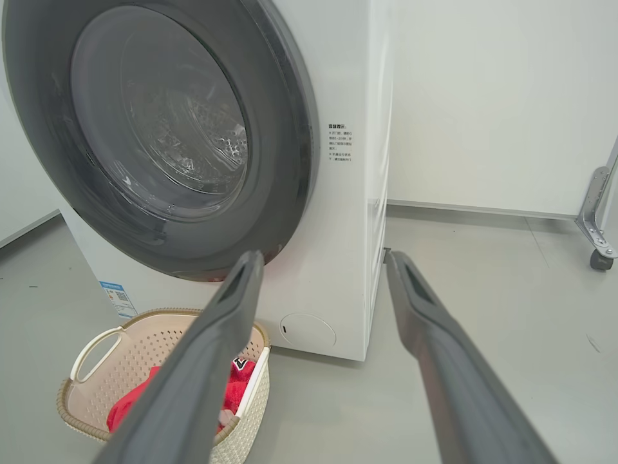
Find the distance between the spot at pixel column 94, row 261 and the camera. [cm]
64
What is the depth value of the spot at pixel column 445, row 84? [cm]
82
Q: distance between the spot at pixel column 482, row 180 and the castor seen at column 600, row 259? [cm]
36
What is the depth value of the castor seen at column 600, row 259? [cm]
80
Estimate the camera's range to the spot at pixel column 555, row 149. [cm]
83
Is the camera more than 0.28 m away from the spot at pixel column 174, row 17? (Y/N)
Y
